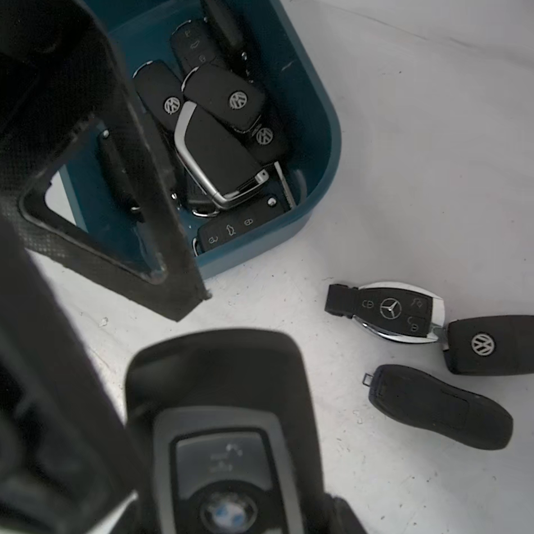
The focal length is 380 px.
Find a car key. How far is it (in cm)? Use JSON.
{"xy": [399, 311], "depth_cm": 24.7}
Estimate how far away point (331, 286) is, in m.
0.268
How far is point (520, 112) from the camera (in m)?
0.279
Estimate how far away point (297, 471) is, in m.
0.081
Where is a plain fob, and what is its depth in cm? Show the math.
Location: (411, 396)
Edges: (433, 431), (448, 385)
Size in pixels = √((448 - 433)² + (431 - 385)²) = 48 px
Physical size ≈ 2.9 cm
Depth = focal length · physical size / size in pixels = 380 · 2.9 / 48 = 23.0 cm
